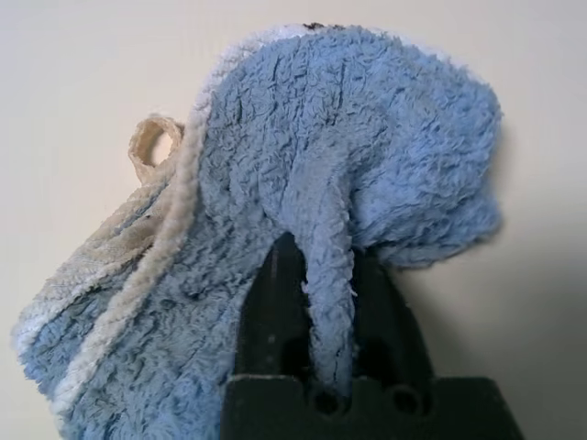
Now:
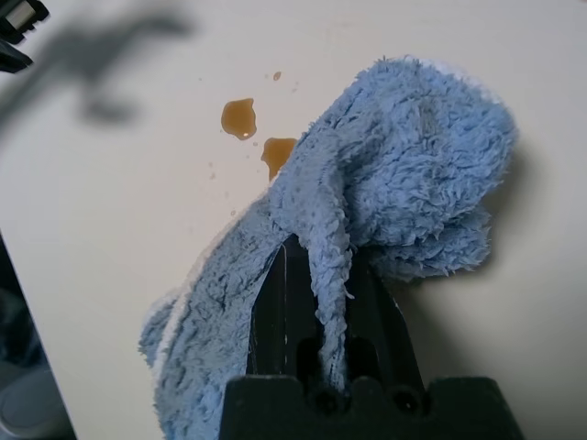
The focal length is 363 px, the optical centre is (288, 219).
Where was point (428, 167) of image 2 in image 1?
moved
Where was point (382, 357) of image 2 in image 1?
on the gripper
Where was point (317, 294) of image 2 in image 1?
moved
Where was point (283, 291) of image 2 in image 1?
on the gripper
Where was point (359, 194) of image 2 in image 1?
moved
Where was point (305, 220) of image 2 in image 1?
moved
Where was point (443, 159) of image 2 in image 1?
moved
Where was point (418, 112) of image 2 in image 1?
moved
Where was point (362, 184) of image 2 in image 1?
moved
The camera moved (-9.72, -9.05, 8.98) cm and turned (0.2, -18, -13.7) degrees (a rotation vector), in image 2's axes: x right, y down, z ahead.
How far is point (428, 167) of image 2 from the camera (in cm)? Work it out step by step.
Match in image 1: it moved, so can't triangulate
Depth by eye ≈ 10.3 cm
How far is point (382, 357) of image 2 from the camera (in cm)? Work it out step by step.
Match in image 1: it moves with the camera, so can't triangulate
Depth by eye ≈ 7.6 cm
